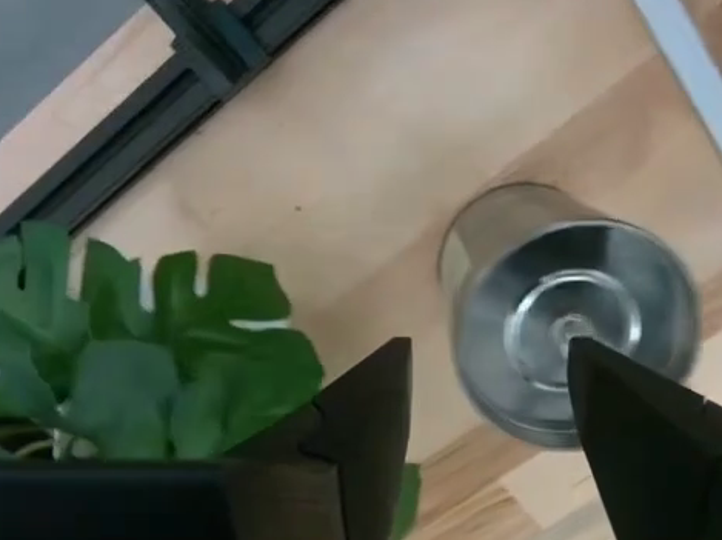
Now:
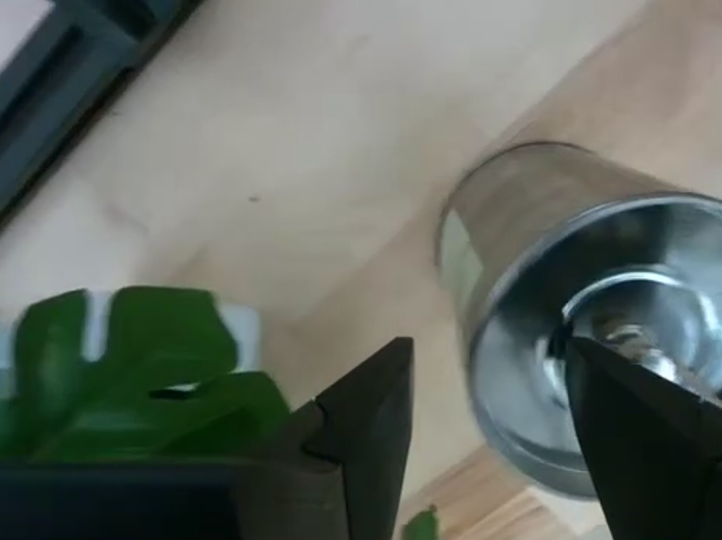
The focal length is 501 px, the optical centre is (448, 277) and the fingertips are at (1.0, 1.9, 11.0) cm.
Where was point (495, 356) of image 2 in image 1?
[476, 328]
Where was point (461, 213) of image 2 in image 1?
[459, 231]
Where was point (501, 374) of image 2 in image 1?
[479, 343]
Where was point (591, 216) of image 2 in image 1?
[548, 228]
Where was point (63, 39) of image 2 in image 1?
[178, 77]
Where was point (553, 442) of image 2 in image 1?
[519, 406]
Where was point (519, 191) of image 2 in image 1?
[505, 217]
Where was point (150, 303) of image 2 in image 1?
[234, 266]
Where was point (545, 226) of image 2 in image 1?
[519, 239]
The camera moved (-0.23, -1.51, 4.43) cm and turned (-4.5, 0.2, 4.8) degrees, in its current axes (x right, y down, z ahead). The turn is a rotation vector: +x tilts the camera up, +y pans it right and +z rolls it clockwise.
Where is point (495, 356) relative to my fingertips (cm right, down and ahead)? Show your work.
Same point in image 1: (476, 328)
Lens distortion: small
With the camera's turn undone = (476, 328) rotated by (4.5, -0.2, -4.8) degrees = (477, 286)
Disparity in y = 286 − 356 = -70 px
Pixels from centre = 286 − 277 = 9 px
Depth = (focal length × move down − pixels from centre × move ahead) / disparity = (501 × (-1.51) − 9 × 4.43) / (-70) = (-756.51 − 39.87) / (-70) = -796.38 / (-70) = 11.4 cm
Right of the camera = (x − centre x) × depth / focal length = (495 − 448) × 11.4 / 501 = 1.1 cm
Down from the camera = (y − centre y) × depth / focal length = (356 − 277) × 11.4 / 501 = 1.8 cm
Offset = (right, down, depth) − fingertips = (1.1, 1.8, 11.4) − (1.0, 1.9, 11.0) = (0.1, -0.1, 0.4) cm
If I closed now, would that point be between the fingertips? yes
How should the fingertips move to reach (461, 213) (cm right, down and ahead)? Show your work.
Same point in image 1: (459, 231)
Lens distortion: small
With the camera's turn undone = (459, 231) rotated by (4.5, -0.2, -4.8) degrees = (452, 190)
Disparity in y = 190 − 213 = -23 px
Pixels from centre = 190 − 277 = -87 px
Depth = (focal length × move down − pixels from centre × move ahead) / disparity = (501 × (-1.51) − (-87) × 4.43) / (-23) = (-756.51 − (-385.41)) / (-23) = -371.1 / (-23) = 16.1 cm
Right of the camera = (x − centre x) × depth / focal length = (461 − 448) × 16.1 / 501 = 0.4 cm
Down from the camera = (y − centre y) × depth / focal length = (213 − 277) × 16.1 / 501 = -2.1 cm
Offset = (right, down, depth) − fingertips = (0.4, -2.1, 16.1) − (1.0, 1.9, 11.0) = (-0.6, -4.0, 5.1) cm
If I closed now, would that point be between the fingertips? no
